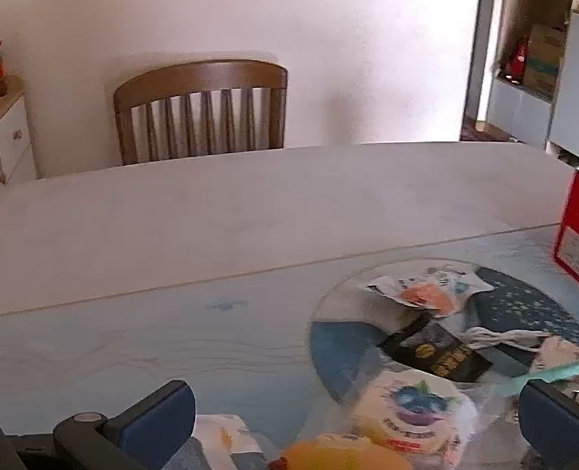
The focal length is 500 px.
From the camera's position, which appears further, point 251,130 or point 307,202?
point 251,130

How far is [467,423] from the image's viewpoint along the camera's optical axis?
0.273m

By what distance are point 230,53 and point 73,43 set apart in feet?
1.385

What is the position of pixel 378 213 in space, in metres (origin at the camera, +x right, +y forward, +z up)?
(0.104, 0.584, 0.025)

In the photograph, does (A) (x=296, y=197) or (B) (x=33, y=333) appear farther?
(A) (x=296, y=197)

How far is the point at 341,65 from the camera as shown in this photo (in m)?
1.373

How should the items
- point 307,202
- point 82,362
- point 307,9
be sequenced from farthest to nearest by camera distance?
1. point 307,9
2. point 307,202
3. point 82,362

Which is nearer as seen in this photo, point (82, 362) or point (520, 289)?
point (82, 362)

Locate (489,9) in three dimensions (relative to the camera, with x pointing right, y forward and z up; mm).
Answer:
(1277, 2907, 1524)

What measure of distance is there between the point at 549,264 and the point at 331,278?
0.791 feet

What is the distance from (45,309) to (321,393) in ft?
0.880

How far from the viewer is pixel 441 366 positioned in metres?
0.332

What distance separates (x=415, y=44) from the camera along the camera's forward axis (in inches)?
54.72

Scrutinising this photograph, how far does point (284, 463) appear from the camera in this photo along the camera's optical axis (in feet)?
0.841

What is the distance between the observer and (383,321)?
16.35 inches

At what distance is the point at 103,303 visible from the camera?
0.438 meters

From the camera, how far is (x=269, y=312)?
429mm

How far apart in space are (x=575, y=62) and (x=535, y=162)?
83.64 inches

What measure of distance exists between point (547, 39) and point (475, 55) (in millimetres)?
655

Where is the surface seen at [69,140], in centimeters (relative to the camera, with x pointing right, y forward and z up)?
(-60.3, 126.3, 25.9)

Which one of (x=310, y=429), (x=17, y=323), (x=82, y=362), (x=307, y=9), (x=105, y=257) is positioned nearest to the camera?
(x=310, y=429)

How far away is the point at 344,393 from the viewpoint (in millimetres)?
348

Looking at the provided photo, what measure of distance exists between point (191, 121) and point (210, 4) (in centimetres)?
31.5
